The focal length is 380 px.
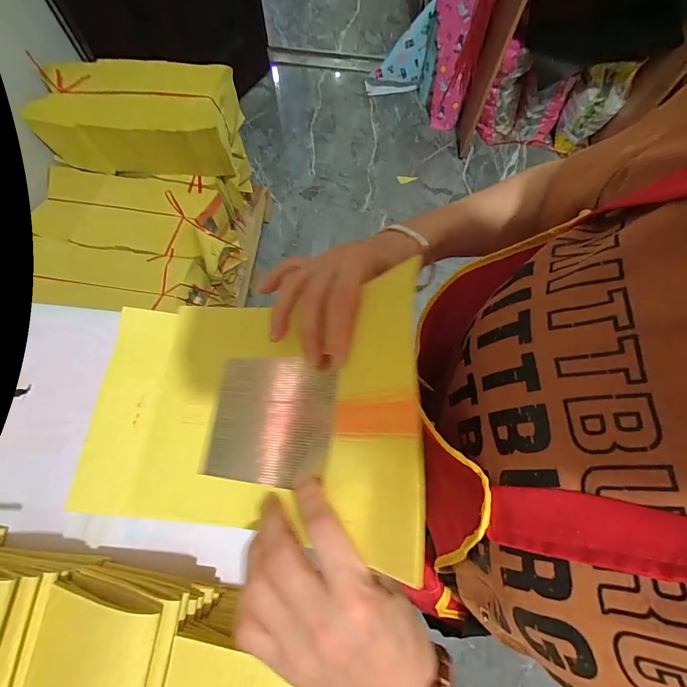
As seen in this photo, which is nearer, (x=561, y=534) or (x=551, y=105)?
(x=561, y=534)

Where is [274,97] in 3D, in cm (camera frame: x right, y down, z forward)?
(-33.9, -120.1, 183.6)

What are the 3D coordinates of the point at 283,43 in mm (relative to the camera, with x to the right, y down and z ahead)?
(-320, -1601, 2005)

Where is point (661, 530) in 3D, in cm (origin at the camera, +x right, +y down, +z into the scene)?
(10.7, 6.3, 12.7)

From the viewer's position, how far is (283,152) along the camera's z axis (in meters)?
1.708

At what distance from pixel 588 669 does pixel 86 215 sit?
1.326 meters

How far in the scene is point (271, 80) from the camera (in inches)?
73.27

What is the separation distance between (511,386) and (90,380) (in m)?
0.470

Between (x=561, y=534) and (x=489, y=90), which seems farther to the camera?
(x=489, y=90)

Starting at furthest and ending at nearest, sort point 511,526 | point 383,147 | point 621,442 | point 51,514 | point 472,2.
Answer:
point 383,147
point 472,2
point 51,514
point 511,526
point 621,442

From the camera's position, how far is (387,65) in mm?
1735

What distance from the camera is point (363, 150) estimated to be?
67.69 inches

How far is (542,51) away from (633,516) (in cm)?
174.5

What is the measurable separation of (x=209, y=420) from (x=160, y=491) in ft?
0.191

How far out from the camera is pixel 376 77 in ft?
5.891

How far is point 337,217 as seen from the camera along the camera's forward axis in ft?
5.269

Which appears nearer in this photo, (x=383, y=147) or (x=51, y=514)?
(x=51, y=514)

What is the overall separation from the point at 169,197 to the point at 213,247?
199 mm

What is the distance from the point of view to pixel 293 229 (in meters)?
1.579

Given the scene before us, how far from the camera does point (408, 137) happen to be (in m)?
1.793

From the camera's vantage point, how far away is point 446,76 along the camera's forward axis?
5.330 ft

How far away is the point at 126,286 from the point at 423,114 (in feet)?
5.302

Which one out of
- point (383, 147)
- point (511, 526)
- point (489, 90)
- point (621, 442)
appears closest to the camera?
point (621, 442)
